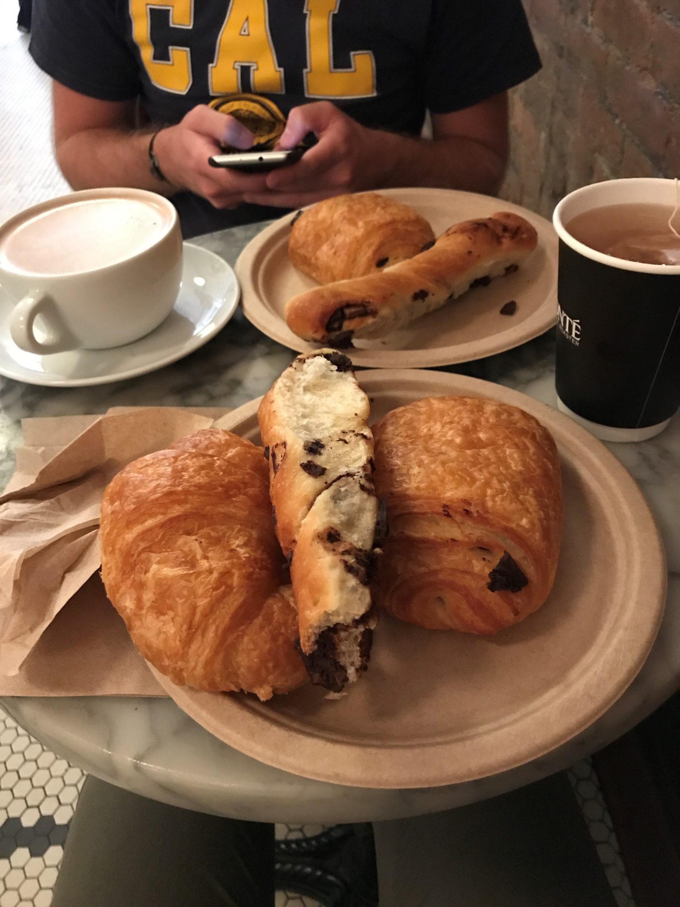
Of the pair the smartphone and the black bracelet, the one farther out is the black bracelet.
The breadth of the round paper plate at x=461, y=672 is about 20.0 centimeters.
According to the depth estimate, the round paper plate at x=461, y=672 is 39.3 centimeters from the camera.
